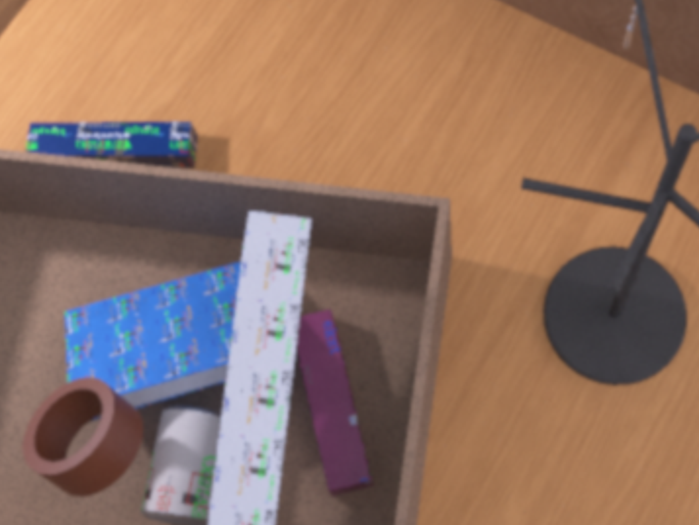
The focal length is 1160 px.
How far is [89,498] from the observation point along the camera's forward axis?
1244 millimetres

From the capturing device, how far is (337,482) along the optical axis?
118.7 cm

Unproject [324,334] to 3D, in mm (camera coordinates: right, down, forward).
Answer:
(-26, 76, 1240)

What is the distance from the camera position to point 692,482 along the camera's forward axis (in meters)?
1.190

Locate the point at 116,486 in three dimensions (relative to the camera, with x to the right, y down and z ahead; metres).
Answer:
(-0.243, 0.234, 1.245)

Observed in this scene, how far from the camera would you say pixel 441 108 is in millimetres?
1359

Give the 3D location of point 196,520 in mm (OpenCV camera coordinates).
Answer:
(-149, 253, 1164)

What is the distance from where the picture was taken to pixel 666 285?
124.7cm

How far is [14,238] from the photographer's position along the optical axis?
1352 millimetres

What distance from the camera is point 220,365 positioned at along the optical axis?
117.6cm

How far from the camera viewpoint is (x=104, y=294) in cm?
131.8

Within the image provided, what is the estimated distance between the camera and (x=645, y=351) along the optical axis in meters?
1.225
